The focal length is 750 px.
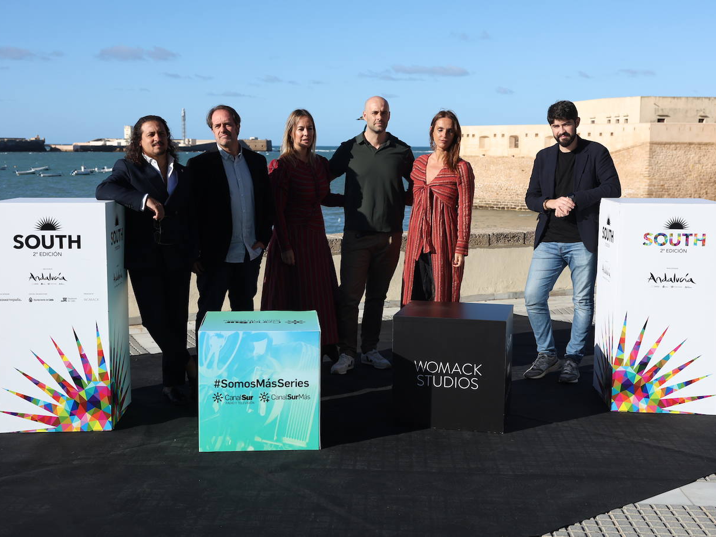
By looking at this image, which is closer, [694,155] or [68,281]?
[68,281]

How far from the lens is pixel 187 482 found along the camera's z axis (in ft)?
10.1

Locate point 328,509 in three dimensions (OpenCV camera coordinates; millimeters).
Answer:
(-113, 908, 2833)

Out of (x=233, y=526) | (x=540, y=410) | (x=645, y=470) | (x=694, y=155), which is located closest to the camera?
(x=233, y=526)

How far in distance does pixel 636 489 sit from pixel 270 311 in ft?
6.05

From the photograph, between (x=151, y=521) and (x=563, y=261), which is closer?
(x=151, y=521)

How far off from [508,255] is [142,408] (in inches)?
168

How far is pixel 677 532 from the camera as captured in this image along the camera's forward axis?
2.67m

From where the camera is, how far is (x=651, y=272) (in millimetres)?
3920

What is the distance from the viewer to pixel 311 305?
15.5 feet

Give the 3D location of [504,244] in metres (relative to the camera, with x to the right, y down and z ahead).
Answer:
(1.41, -0.23, 7.28)

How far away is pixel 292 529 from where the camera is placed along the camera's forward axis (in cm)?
268

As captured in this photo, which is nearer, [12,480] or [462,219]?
[12,480]

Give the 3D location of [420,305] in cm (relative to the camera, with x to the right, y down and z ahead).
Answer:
(34, 20, 411)

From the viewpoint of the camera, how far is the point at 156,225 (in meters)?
3.83

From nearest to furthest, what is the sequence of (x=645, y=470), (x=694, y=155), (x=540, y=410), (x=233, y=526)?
1. (x=233, y=526)
2. (x=645, y=470)
3. (x=540, y=410)
4. (x=694, y=155)

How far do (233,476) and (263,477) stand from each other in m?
0.12

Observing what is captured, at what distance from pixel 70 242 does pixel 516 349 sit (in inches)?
125

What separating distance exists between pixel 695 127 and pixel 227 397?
36.4 meters

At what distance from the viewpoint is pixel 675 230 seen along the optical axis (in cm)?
388

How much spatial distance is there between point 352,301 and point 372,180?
2.59 feet

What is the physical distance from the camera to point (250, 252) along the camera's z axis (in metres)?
4.27

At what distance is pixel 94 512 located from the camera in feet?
9.16
